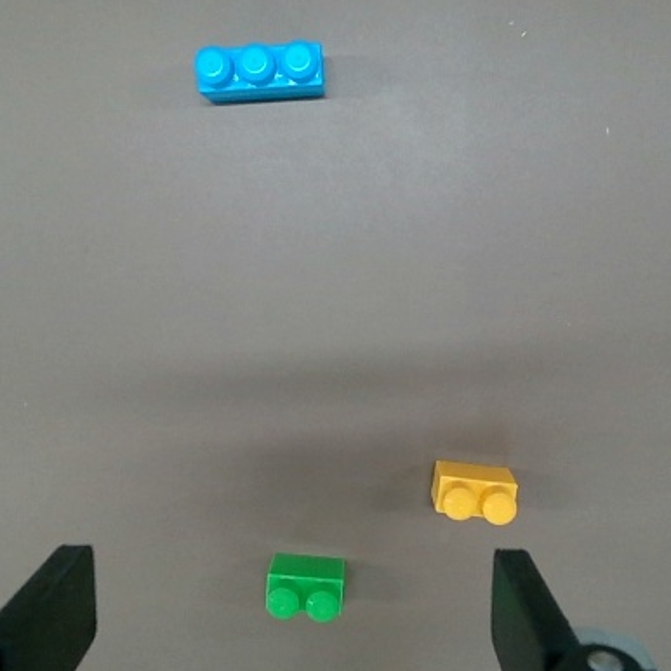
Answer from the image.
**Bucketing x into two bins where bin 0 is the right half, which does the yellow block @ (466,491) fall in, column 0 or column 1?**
column 0

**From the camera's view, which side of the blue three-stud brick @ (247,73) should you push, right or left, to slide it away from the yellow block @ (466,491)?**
right

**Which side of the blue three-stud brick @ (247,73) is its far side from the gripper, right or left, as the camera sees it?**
left

